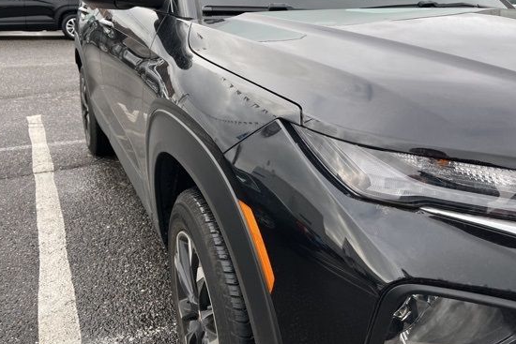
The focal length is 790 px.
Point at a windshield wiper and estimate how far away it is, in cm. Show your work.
Pixel: (432, 5)
Edges: (363, 7), (490, 7)
Apparent size = 490 - 363 = 127 px
Physical size ≈ 42.7 cm
Depth = focal length * physical size / apparent size = 790 * 42.7 / 127 = 265.6 cm
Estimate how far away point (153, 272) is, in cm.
293.9
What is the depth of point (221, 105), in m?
2.013
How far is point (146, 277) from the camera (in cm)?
290.3
